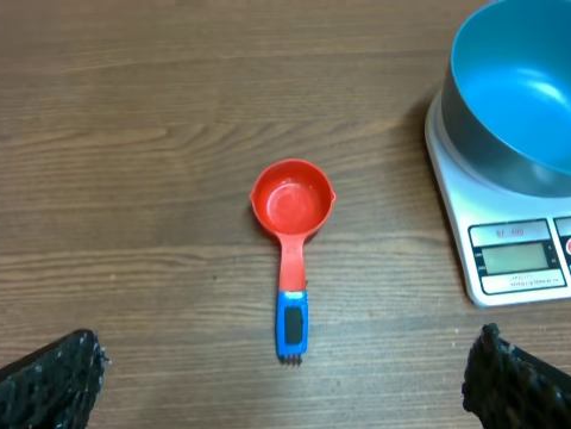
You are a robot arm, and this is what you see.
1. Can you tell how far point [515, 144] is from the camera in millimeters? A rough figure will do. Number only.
324
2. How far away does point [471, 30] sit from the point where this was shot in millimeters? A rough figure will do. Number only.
297
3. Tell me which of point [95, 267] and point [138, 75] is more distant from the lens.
point [138, 75]
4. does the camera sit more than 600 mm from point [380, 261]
no
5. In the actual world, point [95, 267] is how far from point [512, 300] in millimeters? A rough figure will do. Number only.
328
